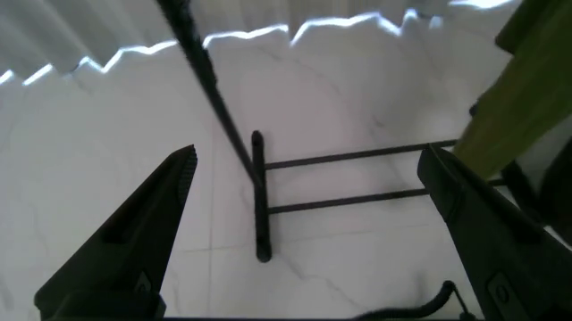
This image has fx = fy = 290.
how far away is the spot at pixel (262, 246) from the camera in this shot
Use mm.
762
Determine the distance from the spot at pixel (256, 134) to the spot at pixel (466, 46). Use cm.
87
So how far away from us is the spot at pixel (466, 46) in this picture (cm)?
109
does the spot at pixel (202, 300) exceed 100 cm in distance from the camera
No.
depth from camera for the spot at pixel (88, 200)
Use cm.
91
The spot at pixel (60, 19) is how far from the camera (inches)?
41
